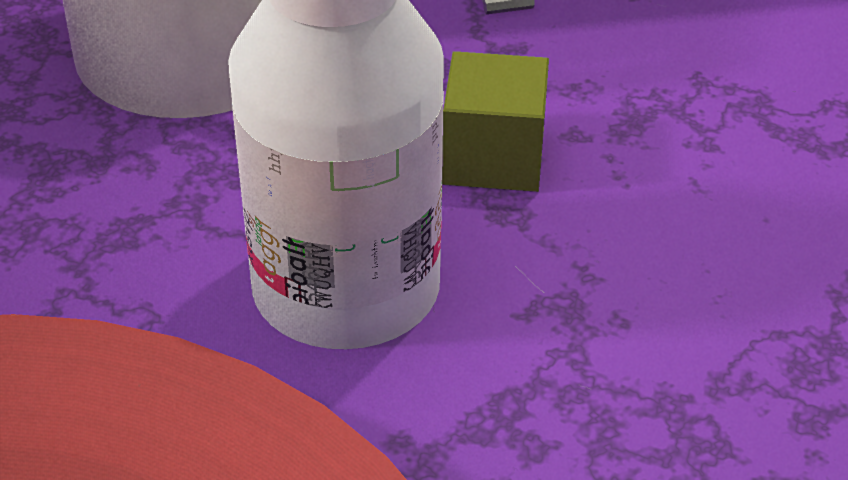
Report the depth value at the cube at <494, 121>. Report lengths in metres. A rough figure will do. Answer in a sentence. The cube at <494, 121> sits 0.42m from the camera.
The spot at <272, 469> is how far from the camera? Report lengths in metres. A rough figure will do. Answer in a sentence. In this image, the depth of the spot at <272, 469> is roughly 0.34m.
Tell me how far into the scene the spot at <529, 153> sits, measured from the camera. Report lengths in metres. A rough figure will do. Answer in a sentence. In this image, the depth of the spot at <529, 153> is roughly 0.42m.
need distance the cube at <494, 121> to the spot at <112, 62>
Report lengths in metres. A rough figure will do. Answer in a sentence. The cube at <494, 121> and the spot at <112, 62> sit about 0.12m from each other.
